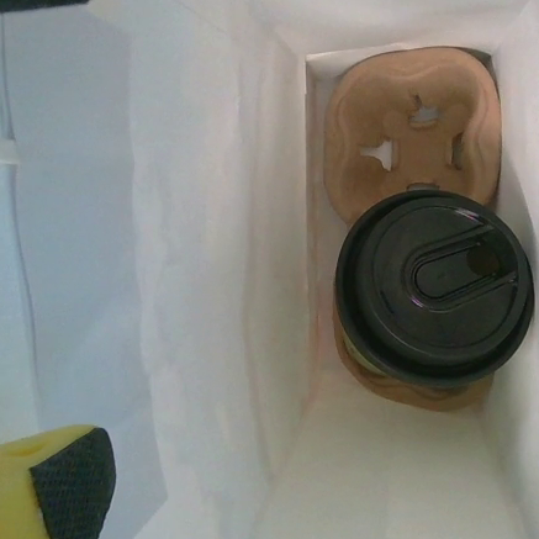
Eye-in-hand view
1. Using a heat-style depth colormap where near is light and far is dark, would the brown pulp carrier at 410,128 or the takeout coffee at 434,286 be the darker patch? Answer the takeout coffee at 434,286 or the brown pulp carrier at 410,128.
the brown pulp carrier
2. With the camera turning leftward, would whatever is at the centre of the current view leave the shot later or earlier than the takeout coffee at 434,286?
later
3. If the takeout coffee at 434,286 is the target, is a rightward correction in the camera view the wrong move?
no
